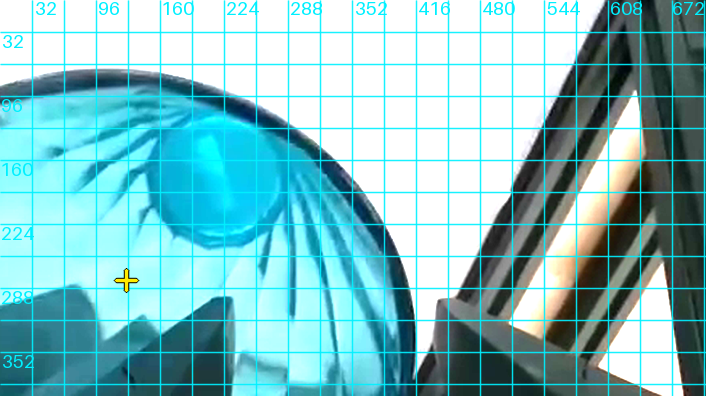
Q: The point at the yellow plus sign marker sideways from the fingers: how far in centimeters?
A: left by 9.2 cm
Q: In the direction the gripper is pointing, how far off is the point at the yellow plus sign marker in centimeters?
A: 13.0 cm
